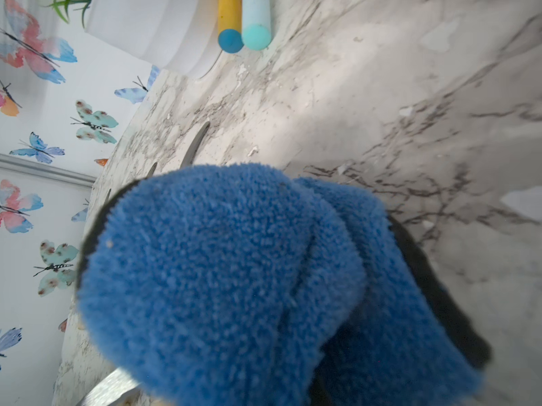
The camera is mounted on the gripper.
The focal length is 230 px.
**Where along the depth axis is the spot at (x=479, y=314), counting from the camera (millimetres)? A rough figure will do.**
around 82mm

**Depth of the spot at (x=502, y=30) from the viewer (millimetres)? A rough figure will do.**
around 92mm

**Tell me if the spot at (x=329, y=180) is nearer to the camera than 70mm. Yes or no?**
no

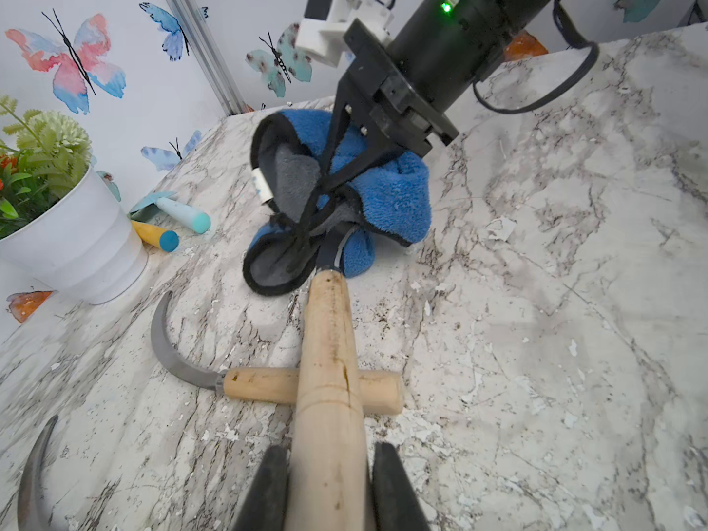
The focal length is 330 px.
**Where along the depth axis is the spot at (x=665, y=432), counting from the camera (millimetres)? A rough figure will do.**
around 171mm

**Depth of the spot at (x=621, y=353) from the viewer (millimetres)? A rough figure will do.**
around 197mm

**Tell me if the spot at (x=545, y=202) is nearer to the camera than 580mm. Yes or no?**
yes

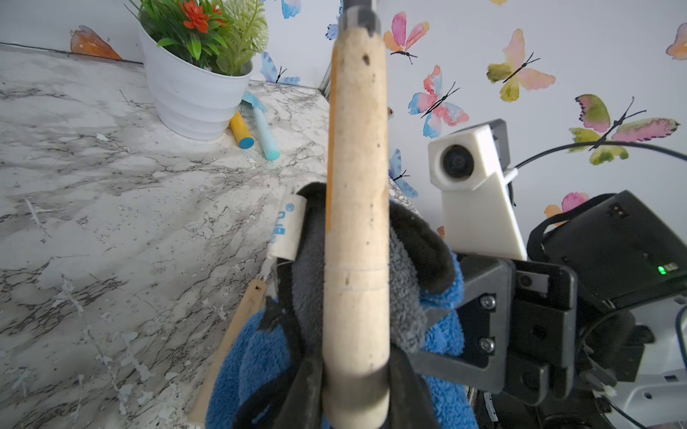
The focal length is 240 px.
**Where along the depth axis is the spot at (x=287, y=44), counting from the camera (millimetres)? A rough figure will do.**
around 563mm

**Depth of the spot at (x=627, y=87) from the viewer (millimetres)? A rough figure will do.**
around 396mm

**Tell me if the spot at (x=617, y=374) is nearer to the camera than 100mm. Yes or no?**
no

